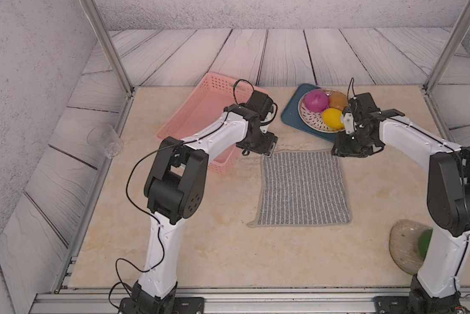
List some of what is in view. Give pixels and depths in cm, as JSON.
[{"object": "grey striped dishcloth", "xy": [304, 187], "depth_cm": 96.0}, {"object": "purple onion", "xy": [316, 100], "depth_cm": 110.8}, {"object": "teal rectangular tray", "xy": [291, 115], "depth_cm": 114.3}, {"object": "white patterned bowl", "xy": [314, 120], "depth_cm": 111.9}, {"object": "clear plastic cup", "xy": [104, 137], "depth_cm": 104.4}]
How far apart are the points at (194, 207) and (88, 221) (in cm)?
50.7
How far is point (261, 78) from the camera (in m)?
1.247
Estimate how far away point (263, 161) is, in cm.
101.8
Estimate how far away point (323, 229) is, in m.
0.884
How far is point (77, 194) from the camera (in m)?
0.938
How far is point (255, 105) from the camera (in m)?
0.820
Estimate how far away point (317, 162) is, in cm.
101.6
